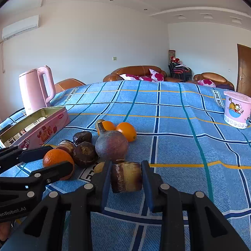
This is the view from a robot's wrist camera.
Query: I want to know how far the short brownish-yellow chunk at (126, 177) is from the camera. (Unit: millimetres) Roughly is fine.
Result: About 104 millimetres.
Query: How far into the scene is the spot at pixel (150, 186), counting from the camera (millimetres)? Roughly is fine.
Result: I'd say 77 millimetres.
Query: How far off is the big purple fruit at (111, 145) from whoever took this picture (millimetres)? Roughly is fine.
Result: Looks like 151 millimetres.
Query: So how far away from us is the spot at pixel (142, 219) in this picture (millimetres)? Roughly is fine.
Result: I'd say 90 millimetres.
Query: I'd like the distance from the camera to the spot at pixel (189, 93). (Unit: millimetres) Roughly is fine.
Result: The depth is 360 millimetres.
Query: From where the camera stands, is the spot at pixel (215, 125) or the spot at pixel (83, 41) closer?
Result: The spot at pixel (215, 125) is nearer.
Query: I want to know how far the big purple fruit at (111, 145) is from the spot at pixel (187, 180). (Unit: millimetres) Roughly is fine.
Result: My estimate is 109 millimetres.
